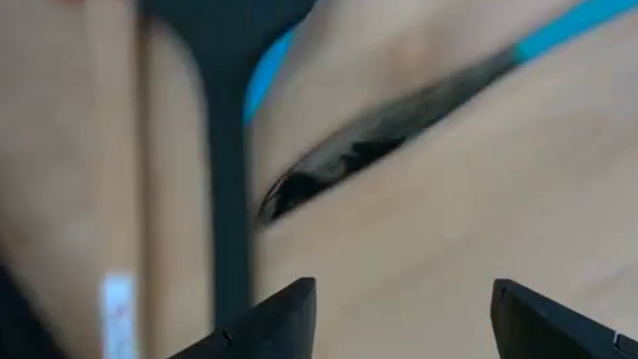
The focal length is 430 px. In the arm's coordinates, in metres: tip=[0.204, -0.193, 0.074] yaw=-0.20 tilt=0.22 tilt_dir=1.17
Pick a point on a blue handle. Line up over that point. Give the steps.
Blue handle: at (592, 17)
Spot straight below the gripper: (377, 238)
Error right in the image ≈ 0.092 m
Error up in the image ≈ 0.096 m
Image right, in the arm's axes = (cos(yaw), sin(yaw)) = (cos(-0.20), sin(-0.20)) = (0.980, -0.199)
Image up, in the arm's axes = (-sin(yaw), cos(yaw)) = (0.199, 0.980)
Move = error right · image right + error up · image up = 0.092 · (0.980, -0.199) + 0.096 · (0.199, 0.980) = (0.109, 0.076) m
Goal = tip + move = (0.204, -0.193) + (0.109, 0.076) = (0.313, -0.117) m
Distance to move = √(0.109² + 0.076²) = 0.133 m
Lined up to begin with (within 0.02 m)? 0.133 ≥ 0.02, so no
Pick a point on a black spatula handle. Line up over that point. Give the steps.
Black spatula handle: at (229, 178)
Spot straight below the gripper: (377, 238)
Error right in the image ≈ -0.067 m
Error up in the image ≈ 0.027 m
Image right, in the arm's axes = (cos(yaw), sin(yaw)) = (cos(-0.20), sin(-0.20)) = (0.980, -0.199)
Image up, in the arm's axes = (-sin(yaw), cos(yaw)) = (0.199, 0.980)
Move = error right · image right + error up · image up = -0.067 · (0.980, -0.199) + 0.027 · (0.199, 0.980) = (-0.060, 0.040) m
Goal = tip + move = (0.204, -0.193) + (-0.060, 0.040) = (0.144, -0.153) m
Distance to move = √((-0.060)² + 0.040²) = 0.072 m
Lined up to begin with (within 0.02 m)? 0.072 ≥ 0.02, so no
